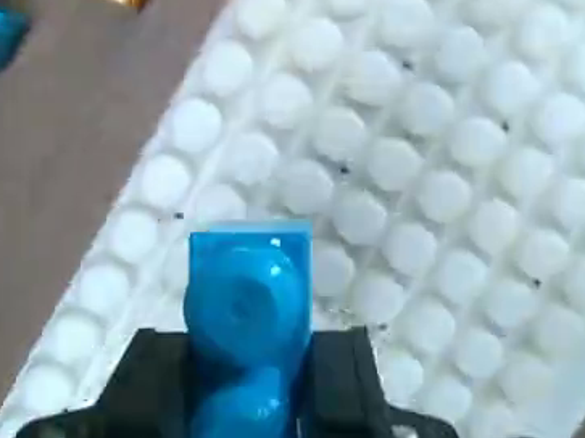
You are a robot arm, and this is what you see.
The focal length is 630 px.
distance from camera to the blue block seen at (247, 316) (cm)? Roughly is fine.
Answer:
13 cm.
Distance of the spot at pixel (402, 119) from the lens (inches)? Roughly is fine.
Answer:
12 in.
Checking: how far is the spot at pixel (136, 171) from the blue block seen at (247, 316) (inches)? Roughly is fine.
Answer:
8 in.
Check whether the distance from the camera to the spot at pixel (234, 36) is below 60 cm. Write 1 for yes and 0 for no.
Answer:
1
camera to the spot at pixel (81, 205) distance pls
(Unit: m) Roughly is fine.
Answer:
0.34 m.
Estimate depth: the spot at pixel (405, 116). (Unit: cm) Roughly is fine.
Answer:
30 cm.
